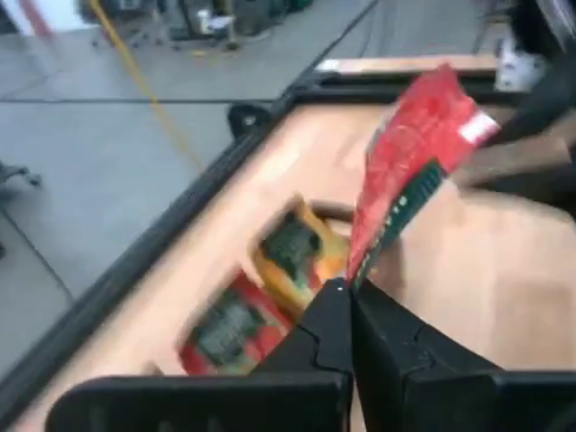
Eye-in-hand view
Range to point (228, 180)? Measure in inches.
I'd estimate 18.5 inches.
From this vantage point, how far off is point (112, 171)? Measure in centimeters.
Maybe 243.7 centimeters.
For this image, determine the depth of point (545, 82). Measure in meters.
Somewhere near 0.157 meters.
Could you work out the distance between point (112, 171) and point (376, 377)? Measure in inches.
Estimated: 103.3 inches.
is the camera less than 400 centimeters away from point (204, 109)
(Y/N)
Y
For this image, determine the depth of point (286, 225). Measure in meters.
About 0.266 meters from the camera.
